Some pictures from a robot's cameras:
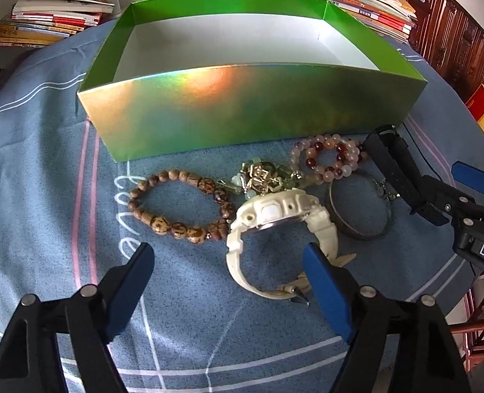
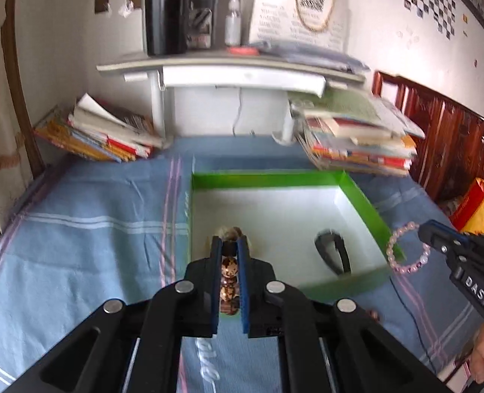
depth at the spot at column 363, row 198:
341 mm
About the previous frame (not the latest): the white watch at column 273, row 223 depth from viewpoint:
117 mm
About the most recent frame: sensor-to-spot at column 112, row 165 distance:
455 mm
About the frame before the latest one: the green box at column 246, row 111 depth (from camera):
145 mm
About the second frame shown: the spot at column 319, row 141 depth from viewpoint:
459 mm
